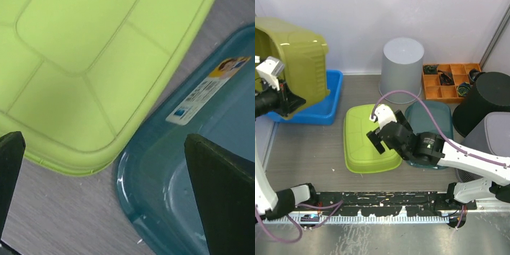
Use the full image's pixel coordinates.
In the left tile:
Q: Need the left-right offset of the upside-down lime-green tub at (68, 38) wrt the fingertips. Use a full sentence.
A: The left-right offset of the upside-down lime-green tub at (68, 38) with respect to the end effector is 3.6 cm left.
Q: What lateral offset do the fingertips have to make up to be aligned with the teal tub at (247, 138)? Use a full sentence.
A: The lateral offset of the teal tub at (247, 138) from the gripper fingertips is 15.9 cm right.
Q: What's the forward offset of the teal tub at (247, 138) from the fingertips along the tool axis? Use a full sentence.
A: To be level with the teal tub at (247, 138), the gripper must still advance 9.2 cm.
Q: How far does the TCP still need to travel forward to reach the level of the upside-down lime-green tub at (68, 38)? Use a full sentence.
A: The fingertips would come level with the upside-down lime-green tub at (68, 38) after a forward move of 14.7 cm.
